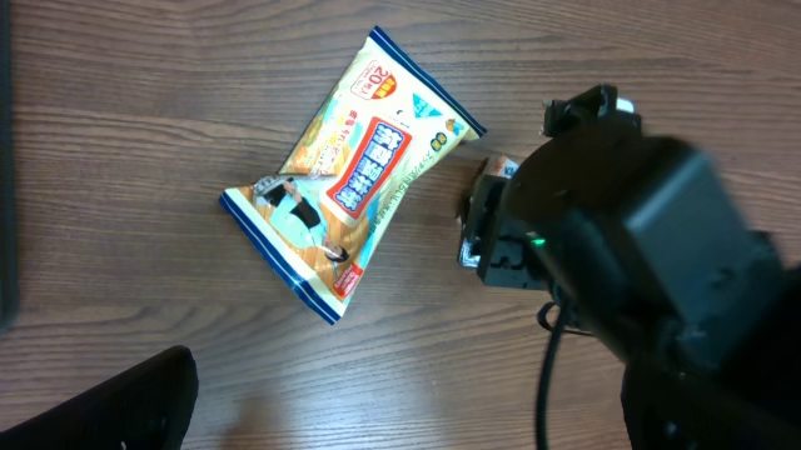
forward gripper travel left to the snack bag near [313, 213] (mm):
228
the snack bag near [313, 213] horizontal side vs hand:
left
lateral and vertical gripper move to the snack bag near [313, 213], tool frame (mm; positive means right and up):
-71, -62
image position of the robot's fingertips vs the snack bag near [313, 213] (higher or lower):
lower
